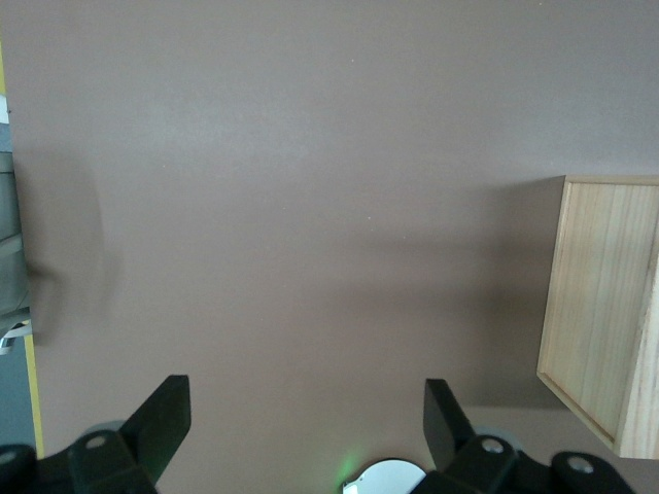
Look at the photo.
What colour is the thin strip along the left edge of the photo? The thin strip is yellow.
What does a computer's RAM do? RAM temporarily holds the data and programs a computer is using so it can reach them quickly.
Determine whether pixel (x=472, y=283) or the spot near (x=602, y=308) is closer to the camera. The spot near (x=602, y=308)
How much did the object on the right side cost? Can't tell from the photo.
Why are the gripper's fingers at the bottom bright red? The gripper's fingers aren't red; they are black.
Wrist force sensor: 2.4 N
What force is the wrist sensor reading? 2.4 N
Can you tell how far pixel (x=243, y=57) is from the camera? 61.2 cm
